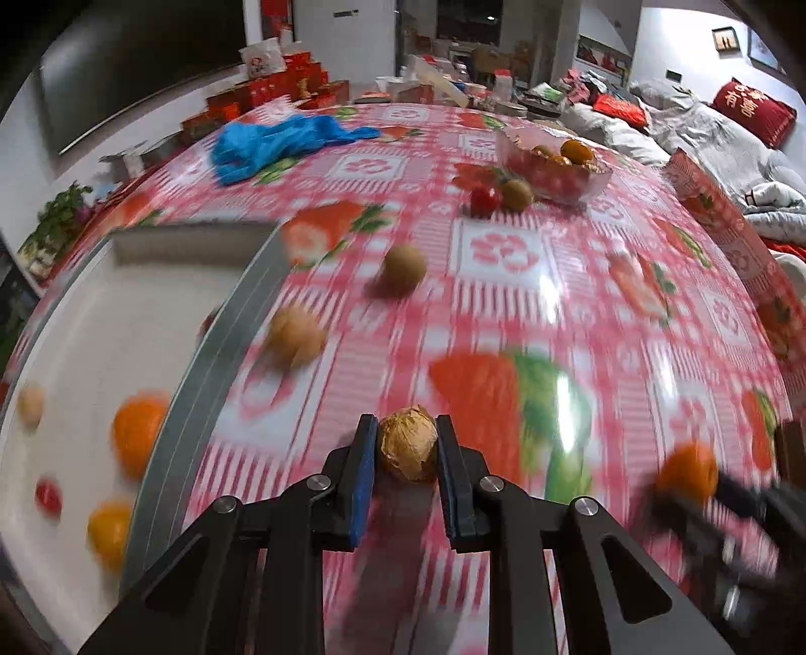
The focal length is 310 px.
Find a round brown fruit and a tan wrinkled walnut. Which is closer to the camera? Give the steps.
Round brown fruit: at (403, 270), depth ≈ 16.2 cm
Tan wrinkled walnut: at (408, 454), depth ≈ 10.4 cm
Depths: 10.4 < 16.2
Closer to the camera: tan wrinkled walnut
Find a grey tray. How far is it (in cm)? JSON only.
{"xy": [202, 363], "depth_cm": 11.1}
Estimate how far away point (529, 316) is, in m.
0.169
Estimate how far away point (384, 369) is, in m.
0.147
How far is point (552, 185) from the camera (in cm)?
23.5
